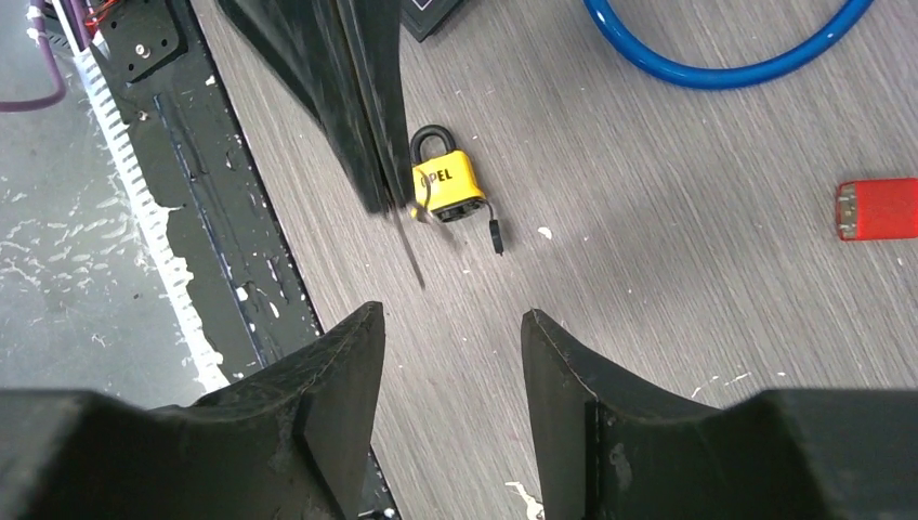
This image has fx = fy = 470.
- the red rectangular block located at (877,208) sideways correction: Right: 0.23 m
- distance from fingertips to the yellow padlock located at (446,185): 0.17 m
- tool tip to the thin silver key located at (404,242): 0.21 m
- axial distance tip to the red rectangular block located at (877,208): 0.10 m
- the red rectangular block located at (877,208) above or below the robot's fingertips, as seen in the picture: Above
